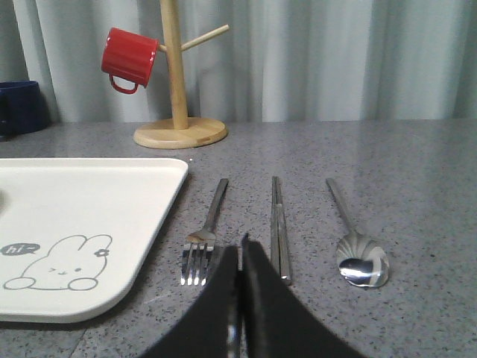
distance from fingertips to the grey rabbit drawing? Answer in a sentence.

The distance separating the grey rabbit drawing from the fingertips is 21.5 cm.

